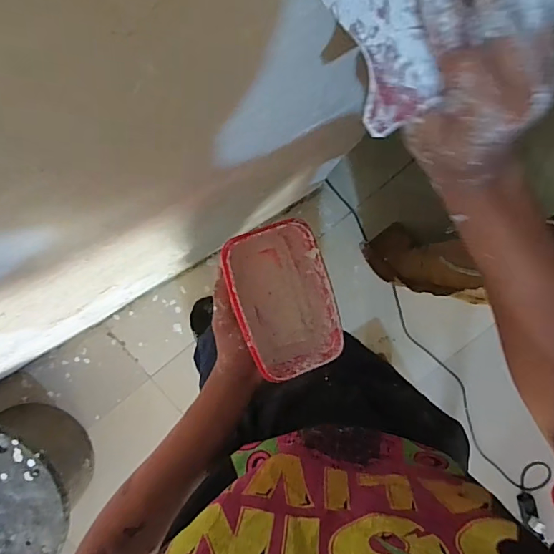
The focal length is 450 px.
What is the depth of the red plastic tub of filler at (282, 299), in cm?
50.0
